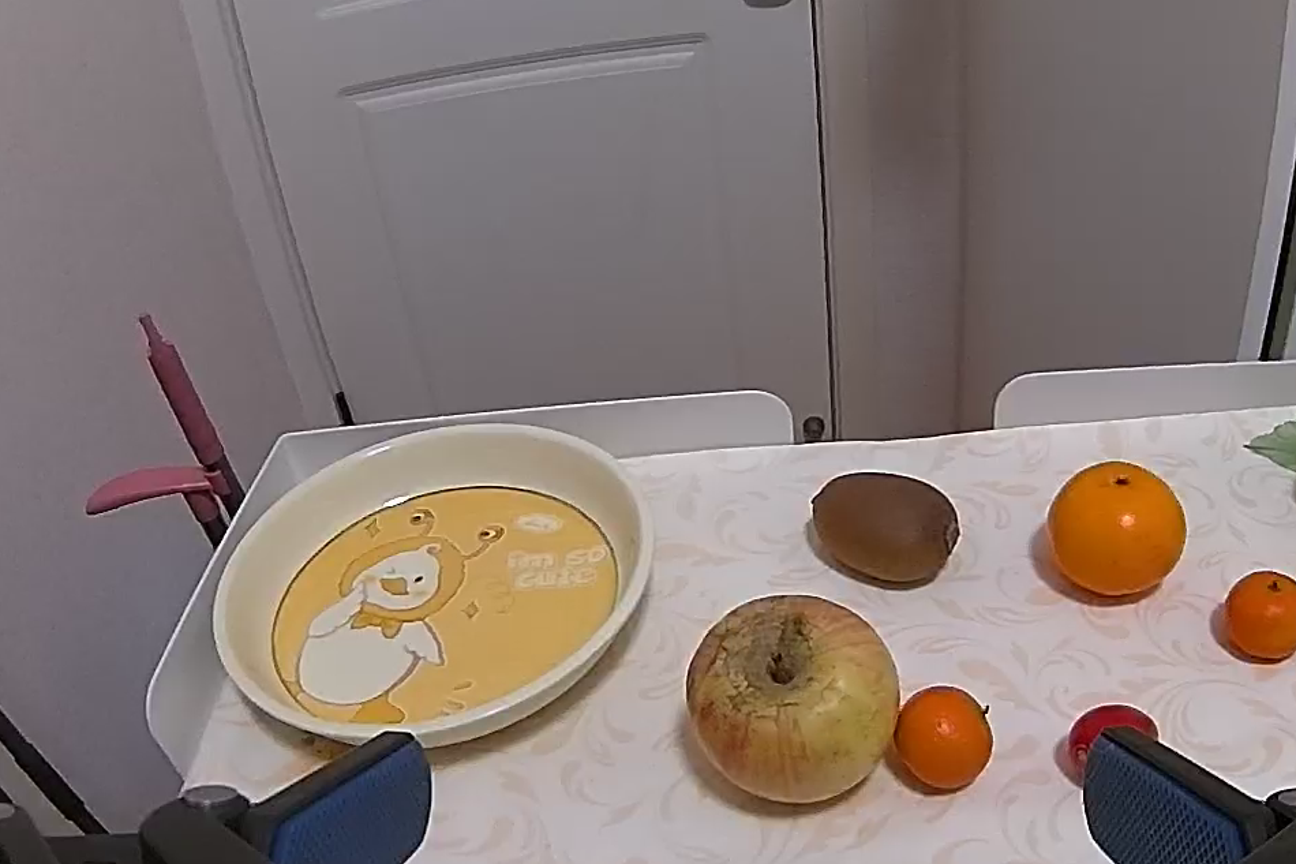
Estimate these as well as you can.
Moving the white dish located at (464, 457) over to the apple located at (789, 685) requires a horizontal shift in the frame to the right.
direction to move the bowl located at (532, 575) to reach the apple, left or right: right
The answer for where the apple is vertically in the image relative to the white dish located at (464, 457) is down.
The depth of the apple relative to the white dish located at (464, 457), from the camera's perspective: closer.
